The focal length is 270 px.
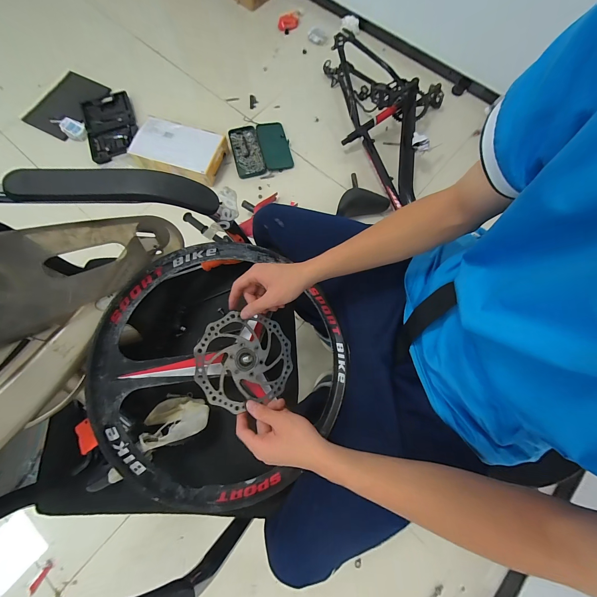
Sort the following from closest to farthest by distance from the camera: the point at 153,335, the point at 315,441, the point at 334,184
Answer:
the point at 315,441 < the point at 153,335 < the point at 334,184

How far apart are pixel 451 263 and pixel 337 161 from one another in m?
0.984

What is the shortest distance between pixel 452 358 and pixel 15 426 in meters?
0.575

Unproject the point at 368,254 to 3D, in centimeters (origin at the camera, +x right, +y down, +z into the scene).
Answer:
(10.5, -6.6, 40.9)

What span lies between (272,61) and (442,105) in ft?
2.744

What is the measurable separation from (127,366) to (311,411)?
0.432m

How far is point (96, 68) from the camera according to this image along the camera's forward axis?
124.6 cm

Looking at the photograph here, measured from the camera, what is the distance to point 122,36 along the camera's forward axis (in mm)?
1213

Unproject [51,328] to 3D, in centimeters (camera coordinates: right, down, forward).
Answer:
(-34.6, 4.2, 38.0)

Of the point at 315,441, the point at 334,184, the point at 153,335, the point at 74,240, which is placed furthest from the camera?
the point at 334,184

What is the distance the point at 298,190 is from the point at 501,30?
1206 millimetres

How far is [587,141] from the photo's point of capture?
0.191 metres

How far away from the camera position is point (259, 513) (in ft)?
1.462

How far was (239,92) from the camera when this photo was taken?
1235 mm

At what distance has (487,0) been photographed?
1.138 meters

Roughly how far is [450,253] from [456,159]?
101.6 cm

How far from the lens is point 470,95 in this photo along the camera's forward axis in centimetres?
129.3

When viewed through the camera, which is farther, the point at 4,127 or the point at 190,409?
the point at 4,127

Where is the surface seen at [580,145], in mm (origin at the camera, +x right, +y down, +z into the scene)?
(202, -110, 194)

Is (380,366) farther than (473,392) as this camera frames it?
Yes

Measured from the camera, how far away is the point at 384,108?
1.088 m

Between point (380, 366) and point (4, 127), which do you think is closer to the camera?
point (380, 366)

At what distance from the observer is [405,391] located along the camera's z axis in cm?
43.9
